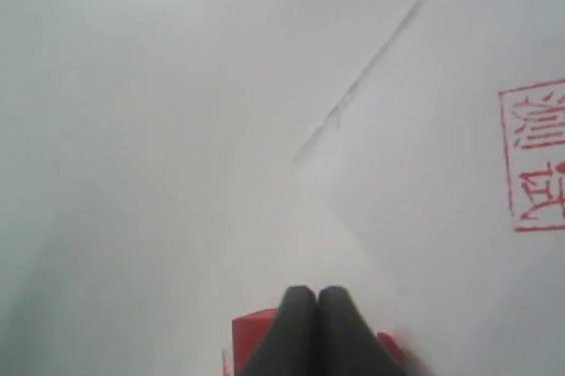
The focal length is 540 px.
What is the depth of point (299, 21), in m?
0.203
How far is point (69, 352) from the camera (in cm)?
26.2
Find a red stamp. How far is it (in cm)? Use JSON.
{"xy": [542, 113], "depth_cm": 15.3}
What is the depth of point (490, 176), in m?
0.159
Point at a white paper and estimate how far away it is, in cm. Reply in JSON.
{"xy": [532, 324], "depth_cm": 14.9}
